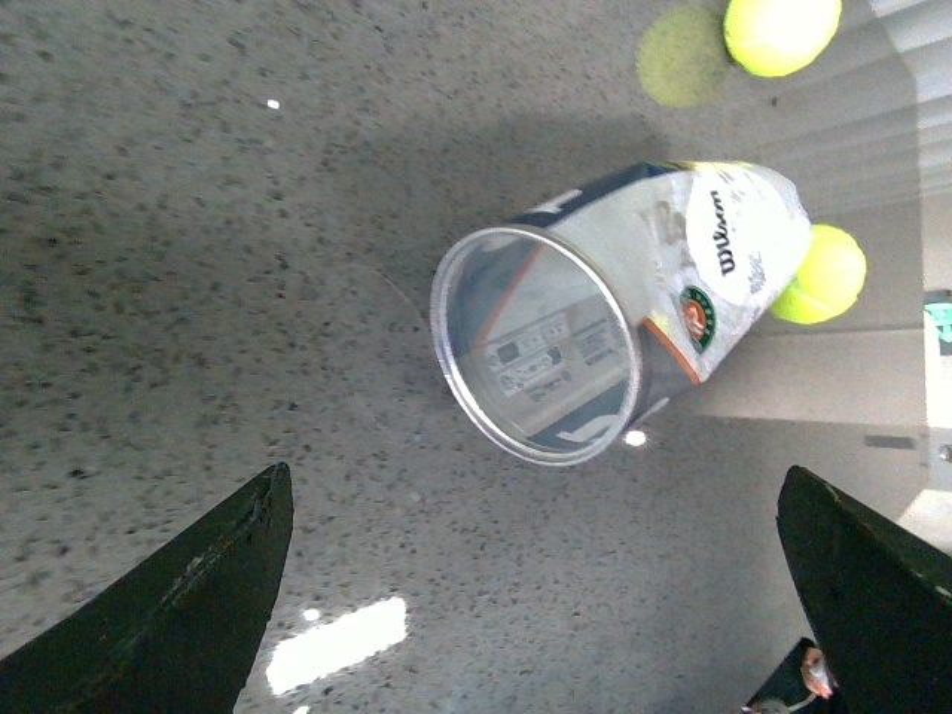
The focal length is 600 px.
Q: fingertip offset to the ball located at (775,37) in gripper frame? Answer in cm. Roughly is fine. Number only. Count right and up and forward as positive. 18, 6, 34
For the fingers to point straight at the can, how much horizontal and vertical travel is needed? Answer in cm. Roughly is fine. Number only. Count right and up as positive. 3, 0
Tool tip moves 10 cm along its heading. Still short of the can afterwards? Yes or no? no
